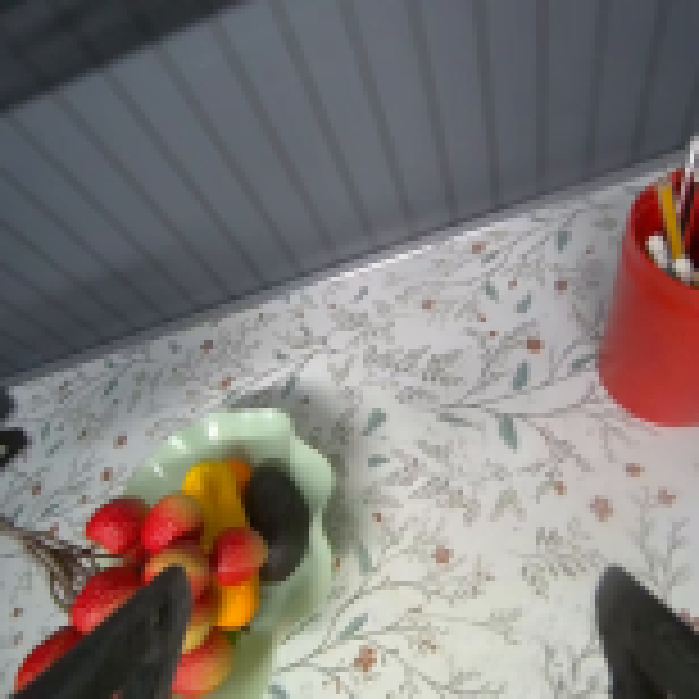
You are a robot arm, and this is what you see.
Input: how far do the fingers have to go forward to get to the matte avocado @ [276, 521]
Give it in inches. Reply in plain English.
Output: The approach depth from the fingertips to the matte avocado @ [276, 521] is about 7.3 inches.
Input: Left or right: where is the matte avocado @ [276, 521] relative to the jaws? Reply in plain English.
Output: Relative to the end effector, the matte avocado @ [276, 521] falls on the left.
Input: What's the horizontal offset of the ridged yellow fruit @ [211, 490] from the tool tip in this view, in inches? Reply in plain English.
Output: For the fingers to line up with the ridged yellow fruit @ [211, 490], the hand should shift 5.7 inches to the left.
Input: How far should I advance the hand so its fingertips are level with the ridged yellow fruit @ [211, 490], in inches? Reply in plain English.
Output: Depth-wise, along the approach, the ridged yellow fruit @ [211, 490] lies in front of the fingers by 7.5 inches.
